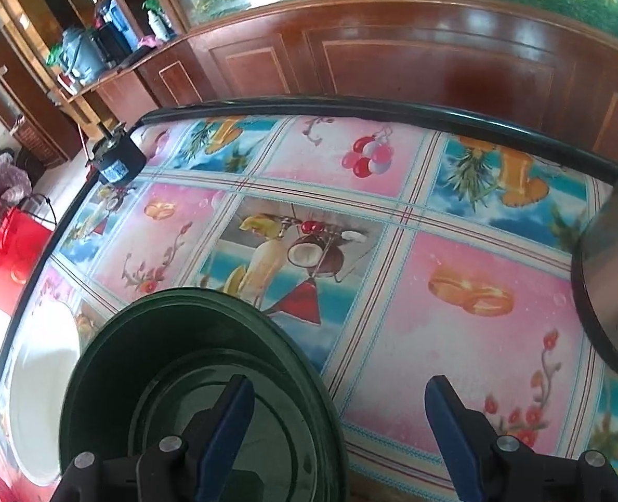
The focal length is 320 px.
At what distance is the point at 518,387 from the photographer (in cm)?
13.2

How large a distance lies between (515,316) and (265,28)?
1.081 meters

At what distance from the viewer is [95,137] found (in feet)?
5.735

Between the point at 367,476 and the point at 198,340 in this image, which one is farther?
the point at 198,340

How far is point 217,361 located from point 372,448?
0.106 metres

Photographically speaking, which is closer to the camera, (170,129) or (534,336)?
(534,336)

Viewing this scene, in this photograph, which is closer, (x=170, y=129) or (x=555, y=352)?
(x=555, y=352)

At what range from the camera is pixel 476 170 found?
0.697 feet

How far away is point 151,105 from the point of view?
1171 millimetres

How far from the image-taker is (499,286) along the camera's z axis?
6.49 inches

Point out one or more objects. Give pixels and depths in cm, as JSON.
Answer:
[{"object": "green bowl", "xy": [177, 359], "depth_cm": 18.8}]

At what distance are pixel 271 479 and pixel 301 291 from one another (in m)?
0.116

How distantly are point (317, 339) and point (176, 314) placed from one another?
3.19 inches

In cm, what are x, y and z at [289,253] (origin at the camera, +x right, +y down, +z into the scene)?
(-1.4, 0.2, 21.9)

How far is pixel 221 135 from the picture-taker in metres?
0.328

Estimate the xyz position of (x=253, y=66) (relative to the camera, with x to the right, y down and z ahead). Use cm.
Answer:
(-21.3, -68.0, 102.6)

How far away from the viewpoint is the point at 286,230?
0.231 metres

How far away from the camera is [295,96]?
32.2 centimetres
